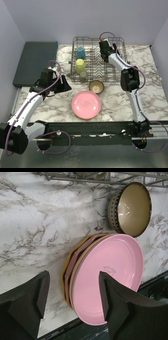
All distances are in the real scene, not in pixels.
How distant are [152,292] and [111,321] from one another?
477 mm

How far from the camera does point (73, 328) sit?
34.0 centimetres

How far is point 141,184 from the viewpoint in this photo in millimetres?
286

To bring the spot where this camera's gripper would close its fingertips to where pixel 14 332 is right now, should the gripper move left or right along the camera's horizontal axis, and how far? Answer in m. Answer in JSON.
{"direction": "left", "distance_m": 0.026}

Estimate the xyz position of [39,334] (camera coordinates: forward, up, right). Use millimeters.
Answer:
(289, -170, -96)

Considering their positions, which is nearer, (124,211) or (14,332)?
(14,332)

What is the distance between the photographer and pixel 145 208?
12.74 inches

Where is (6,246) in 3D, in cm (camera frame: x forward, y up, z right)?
(22.3, 1.5, -12.9)

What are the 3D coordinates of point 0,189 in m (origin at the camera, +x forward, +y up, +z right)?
(0.204, 0.101, -0.127)

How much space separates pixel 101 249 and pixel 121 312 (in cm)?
19.5

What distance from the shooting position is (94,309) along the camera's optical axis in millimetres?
302

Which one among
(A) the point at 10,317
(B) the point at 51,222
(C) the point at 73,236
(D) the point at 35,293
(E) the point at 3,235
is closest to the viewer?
(A) the point at 10,317

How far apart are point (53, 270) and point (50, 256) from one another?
3.1 cm

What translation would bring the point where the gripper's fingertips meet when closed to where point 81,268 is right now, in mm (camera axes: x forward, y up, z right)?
(78, 0, 7)

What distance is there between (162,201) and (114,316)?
0.47m

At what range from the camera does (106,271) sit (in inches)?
11.81

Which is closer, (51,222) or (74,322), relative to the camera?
(51,222)

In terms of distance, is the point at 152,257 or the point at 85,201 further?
the point at 152,257

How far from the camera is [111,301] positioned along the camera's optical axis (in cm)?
9.8

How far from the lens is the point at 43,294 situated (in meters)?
0.12

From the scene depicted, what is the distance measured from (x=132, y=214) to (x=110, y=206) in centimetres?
8.9

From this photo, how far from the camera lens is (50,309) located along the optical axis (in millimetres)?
292

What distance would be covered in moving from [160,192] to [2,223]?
0.45 m

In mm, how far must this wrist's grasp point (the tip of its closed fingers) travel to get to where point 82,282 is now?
115

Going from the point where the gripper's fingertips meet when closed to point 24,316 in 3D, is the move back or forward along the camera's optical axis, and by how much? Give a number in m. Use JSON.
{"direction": "back", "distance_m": 0.069}

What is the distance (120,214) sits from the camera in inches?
13.30

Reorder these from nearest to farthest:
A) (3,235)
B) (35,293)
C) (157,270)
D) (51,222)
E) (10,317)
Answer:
(10,317) → (35,293) → (3,235) → (51,222) → (157,270)
